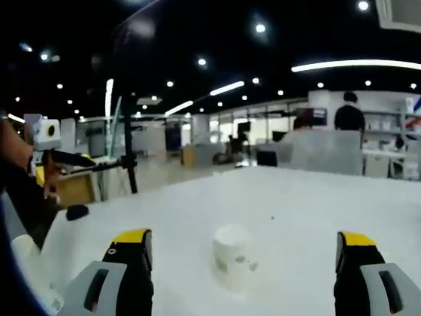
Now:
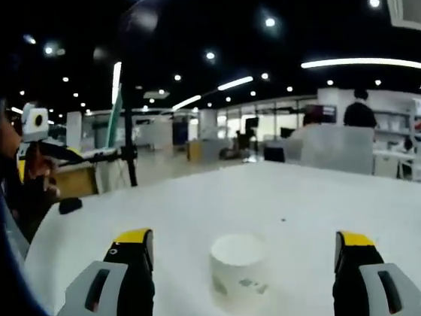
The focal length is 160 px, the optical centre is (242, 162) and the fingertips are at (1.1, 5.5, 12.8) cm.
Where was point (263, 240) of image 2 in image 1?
[257, 238]
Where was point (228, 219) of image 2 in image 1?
[225, 219]
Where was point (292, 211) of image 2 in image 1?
[284, 211]
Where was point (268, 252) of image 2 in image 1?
[262, 246]
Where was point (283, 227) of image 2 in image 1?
[275, 226]
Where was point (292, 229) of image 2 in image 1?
[284, 228]
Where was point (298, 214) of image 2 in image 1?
[289, 214]
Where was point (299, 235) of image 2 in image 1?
[290, 232]
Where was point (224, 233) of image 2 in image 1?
[220, 232]
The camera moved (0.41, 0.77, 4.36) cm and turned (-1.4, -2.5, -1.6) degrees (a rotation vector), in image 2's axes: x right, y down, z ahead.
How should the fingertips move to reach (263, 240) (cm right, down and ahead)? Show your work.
Match in image 1: (257, 238)
Lens distortion: small
Corrected for the turn = (257, 238) rotated by (1.4, 2.5, 1.6) degrees = (262, 234)
Parallax in y = 234 − 240 = -6 px, too small to triangulate
Depth ≈ 25.3 cm
Right of the camera ≈ 3.7 cm
Down from the camera ≈ 13.6 cm
Offset = (right, down, depth) − fingertips = (3.7, 13.6, 25.3) − (1.1, 5.5, 12.8) = (2.6, 8.1, 12.5) cm
Between the fingers? no
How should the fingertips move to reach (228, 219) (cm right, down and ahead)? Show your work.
Match in image 1: (225, 219)
Lens distortion: small
Corrected for the turn = (225, 219) rotated by (1.4, 2.5, 1.6) degrees = (231, 214)
Parallax in y = 214 − 219 = -5 px, too small to triangulate
Depth ≈ 33.2 cm
Right of the camera ≈ -3.1 cm
Down from the camera ≈ 12.4 cm
Offset = (right, down, depth) − fingertips = (-3.1, 12.4, 33.2) − (1.1, 5.5, 12.8) = (-4.2, 6.9, 20.4) cm
Between the fingers? no
